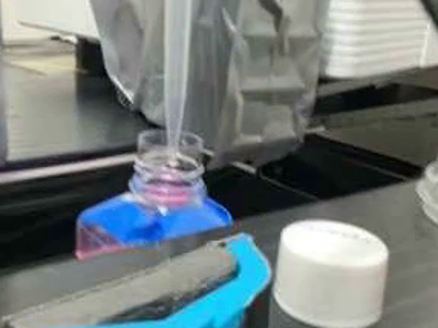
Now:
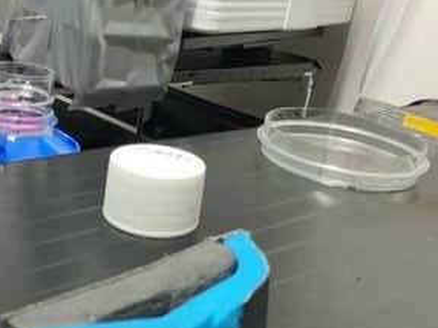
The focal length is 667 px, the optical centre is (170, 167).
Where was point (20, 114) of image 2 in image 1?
[169, 184]
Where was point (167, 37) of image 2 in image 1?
[303, 87]
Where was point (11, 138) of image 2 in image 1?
[162, 211]
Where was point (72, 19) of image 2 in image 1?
[208, 77]
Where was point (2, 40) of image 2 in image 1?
[133, 99]
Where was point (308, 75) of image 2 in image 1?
out of view
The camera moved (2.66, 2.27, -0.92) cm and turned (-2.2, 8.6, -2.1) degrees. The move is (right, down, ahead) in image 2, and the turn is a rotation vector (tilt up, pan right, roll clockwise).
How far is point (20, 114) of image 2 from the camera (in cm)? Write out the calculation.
Match in image 1: (169, 184)
Lens distortion: small
Corrected for the turn = (169, 184) rotated by (2.2, -8.6, 2.1) degrees = (68, 156)
Shift in x = 68 - 20 = 48 px
Pixels from centre = 68 - 170 = -102 px
Depth = (focal length × move right - pixels from centre × move ahead) / shift = (667 × 2.66 - (-102) × (-0.92)) / 48 = (1774.22 - 93.84) / 48 = 1680.38 / 48 = 35.0 cm
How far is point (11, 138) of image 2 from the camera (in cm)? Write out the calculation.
Match in image 1: (162, 211)
Lens distortion: small
Corrected for the turn = (162, 211) rotated by (2.2, -8.6, 2.1) degrees = (60, 184)
Shift in x = 60 - 11 = 49 px
Pixels from centre = 60 - 170 = -110 px
Depth = (focal length × move right - pixels from centre × move ahead) / shift = (667 × 2.66 - (-110) × (-0.92)) / 49 = (1774.22 - 101.2) / 49 = 1673.02 / 49 = 34.1 cm
